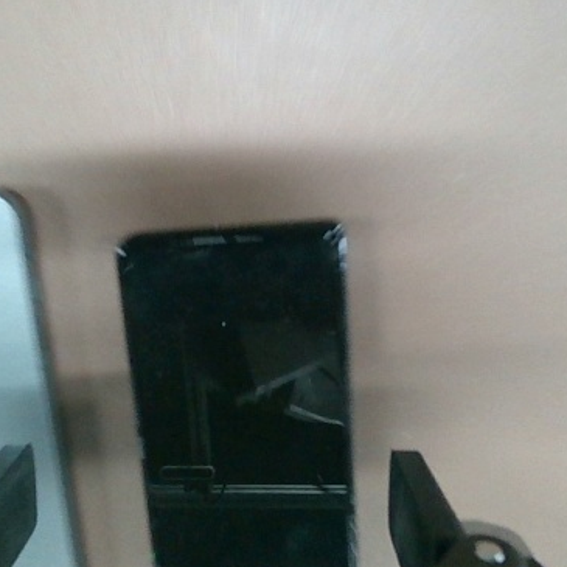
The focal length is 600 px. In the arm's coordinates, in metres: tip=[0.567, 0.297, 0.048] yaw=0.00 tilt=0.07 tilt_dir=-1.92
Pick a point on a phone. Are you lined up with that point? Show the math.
Phone: pixel (235, 398)
Going straight down, the gripper lands at: (227, 406)
Error right in the picture ~ 0.003 m
Error up in the picture ~ 0.002 m
Picture right, in the arm's axes = (cos(yaw), sin(yaw)) = (cos(0.00), sin(0.00)) = (1.000, 0.000)
Picture up, in the arm's axes = (-sin(yaw), cos(yaw)) = (0.000, 1.000)
Move = error right * picture right + error up * picture up = 0.003 * (1.000, 0.000) + 0.002 * (0.000, 1.000) = (0.003, 0.002) m
New position = tip + move = (0.567, 0.297) + (0.003, 0.002) = (0.570, 0.299) m
Length of the move = sqrt(0.003**2 + 0.002**2) = 0.004 m
Lined up (within 0.02 m)? 0.004 < 0.02, so yes
